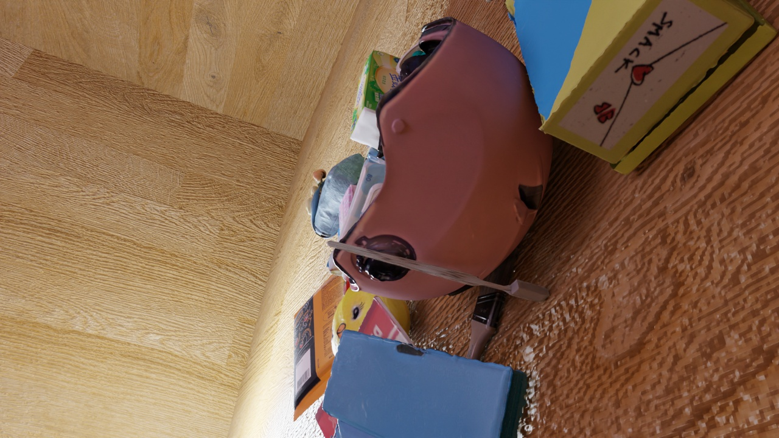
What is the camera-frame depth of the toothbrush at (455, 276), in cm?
40.8
